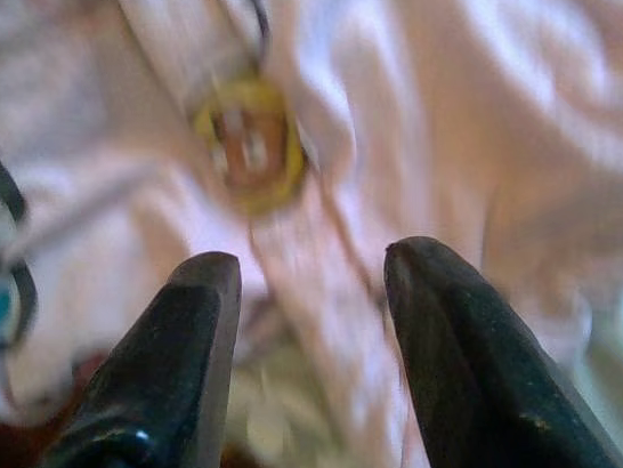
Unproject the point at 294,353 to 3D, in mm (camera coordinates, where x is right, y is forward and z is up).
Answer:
(-9, 253, -66)

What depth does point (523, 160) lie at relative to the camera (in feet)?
0.69

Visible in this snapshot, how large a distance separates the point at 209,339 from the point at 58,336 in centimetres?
21.5

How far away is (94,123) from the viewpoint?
8.94 inches

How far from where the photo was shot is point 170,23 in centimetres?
20.8

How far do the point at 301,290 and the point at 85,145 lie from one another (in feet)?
0.43

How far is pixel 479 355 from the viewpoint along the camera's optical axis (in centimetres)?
6.2

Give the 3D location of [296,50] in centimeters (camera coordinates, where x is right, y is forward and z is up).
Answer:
(-0.7, 21.0, 8.4)

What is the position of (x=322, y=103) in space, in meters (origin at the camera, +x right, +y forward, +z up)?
(0.005, 0.218, 0.062)

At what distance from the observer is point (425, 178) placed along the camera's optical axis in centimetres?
22.3

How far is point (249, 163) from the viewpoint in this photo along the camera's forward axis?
9.02 inches

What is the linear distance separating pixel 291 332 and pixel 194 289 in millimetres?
181

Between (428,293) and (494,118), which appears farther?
(494,118)

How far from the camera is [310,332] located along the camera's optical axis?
231 mm

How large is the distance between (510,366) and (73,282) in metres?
0.23

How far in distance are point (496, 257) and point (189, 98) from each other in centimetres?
17.0

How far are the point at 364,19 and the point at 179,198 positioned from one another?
0.13m

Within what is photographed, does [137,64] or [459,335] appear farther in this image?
[137,64]

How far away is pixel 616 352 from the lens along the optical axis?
236mm

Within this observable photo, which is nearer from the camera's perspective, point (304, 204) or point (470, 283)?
point (470, 283)

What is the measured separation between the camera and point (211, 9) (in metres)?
0.21
